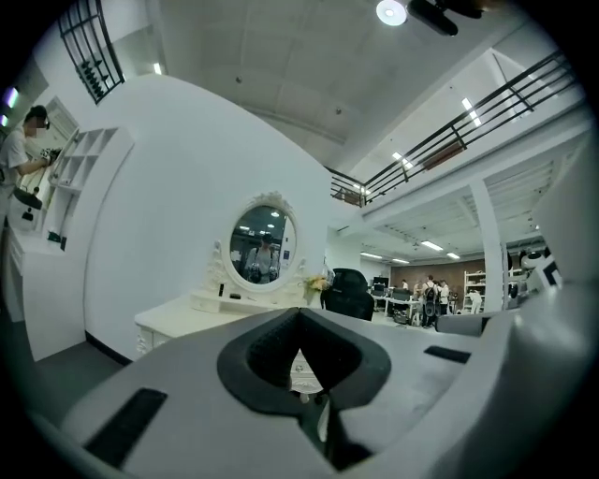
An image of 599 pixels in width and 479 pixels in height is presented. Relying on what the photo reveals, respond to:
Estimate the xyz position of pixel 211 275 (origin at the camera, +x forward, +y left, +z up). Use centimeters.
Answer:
(79.8, 54.6, -22.7)

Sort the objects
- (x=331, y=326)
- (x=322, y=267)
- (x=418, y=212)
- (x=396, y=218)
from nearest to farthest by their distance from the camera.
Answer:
(x=331, y=326) → (x=322, y=267) → (x=418, y=212) → (x=396, y=218)

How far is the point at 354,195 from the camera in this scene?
143.28 inches

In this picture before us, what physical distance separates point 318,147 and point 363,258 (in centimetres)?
434.6

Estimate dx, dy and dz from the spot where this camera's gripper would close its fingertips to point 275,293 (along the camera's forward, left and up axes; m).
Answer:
(0.789, 0.156, -0.304)

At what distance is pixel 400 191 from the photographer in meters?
2.43

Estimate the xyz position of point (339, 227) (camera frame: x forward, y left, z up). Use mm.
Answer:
(3889, -1160, 330)

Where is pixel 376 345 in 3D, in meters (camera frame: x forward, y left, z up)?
(0.053, -0.037, -0.050)

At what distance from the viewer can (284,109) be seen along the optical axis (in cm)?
358.4

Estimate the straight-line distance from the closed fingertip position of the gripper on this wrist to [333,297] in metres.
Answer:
0.98

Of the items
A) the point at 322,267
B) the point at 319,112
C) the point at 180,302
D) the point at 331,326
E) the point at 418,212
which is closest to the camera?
the point at 331,326

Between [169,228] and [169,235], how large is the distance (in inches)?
1.82

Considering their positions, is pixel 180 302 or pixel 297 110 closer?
pixel 180 302

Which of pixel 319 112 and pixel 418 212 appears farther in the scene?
pixel 319 112

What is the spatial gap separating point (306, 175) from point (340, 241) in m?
3.12

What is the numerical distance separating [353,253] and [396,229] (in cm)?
143.3

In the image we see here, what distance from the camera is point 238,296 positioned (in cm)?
78.6

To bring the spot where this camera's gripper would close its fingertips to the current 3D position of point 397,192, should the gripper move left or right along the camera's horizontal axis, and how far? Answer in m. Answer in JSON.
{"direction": "right", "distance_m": 2.025}

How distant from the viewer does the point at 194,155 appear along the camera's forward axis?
89.7 cm

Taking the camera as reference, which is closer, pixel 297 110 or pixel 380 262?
pixel 297 110

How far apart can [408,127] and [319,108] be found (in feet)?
9.70

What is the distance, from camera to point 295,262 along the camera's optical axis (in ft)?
3.23

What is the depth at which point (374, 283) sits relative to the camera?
4530mm

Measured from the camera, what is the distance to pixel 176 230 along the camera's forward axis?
78.2 centimetres

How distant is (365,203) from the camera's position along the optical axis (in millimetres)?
3556

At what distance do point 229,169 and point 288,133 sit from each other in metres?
4.67

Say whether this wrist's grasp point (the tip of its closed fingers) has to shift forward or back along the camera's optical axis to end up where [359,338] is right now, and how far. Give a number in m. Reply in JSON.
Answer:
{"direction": "back", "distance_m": 0.050}
